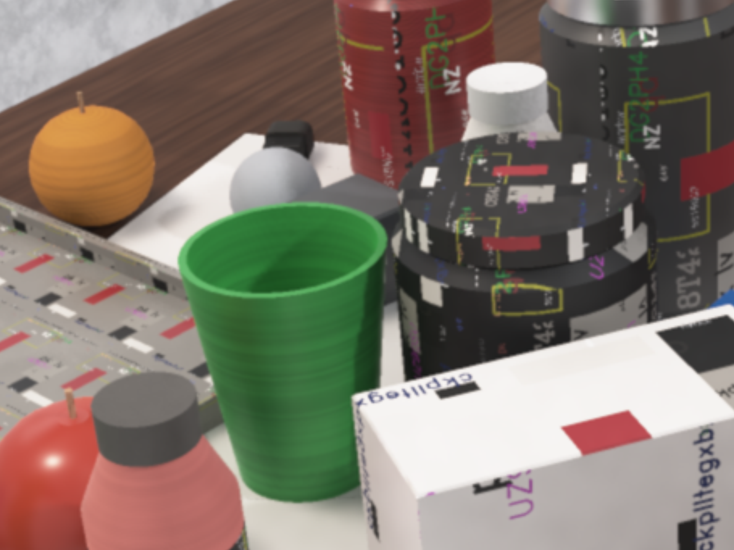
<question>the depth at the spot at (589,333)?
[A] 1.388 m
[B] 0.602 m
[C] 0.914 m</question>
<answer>[B]</answer>
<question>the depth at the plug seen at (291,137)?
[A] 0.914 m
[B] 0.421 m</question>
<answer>[A]</answer>
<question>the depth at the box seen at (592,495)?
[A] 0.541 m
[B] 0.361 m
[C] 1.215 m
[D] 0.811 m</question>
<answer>[A]</answer>
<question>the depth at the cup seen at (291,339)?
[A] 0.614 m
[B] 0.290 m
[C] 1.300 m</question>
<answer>[A]</answer>
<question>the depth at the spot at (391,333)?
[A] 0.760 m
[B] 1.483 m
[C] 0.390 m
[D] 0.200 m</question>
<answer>[A]</answer>
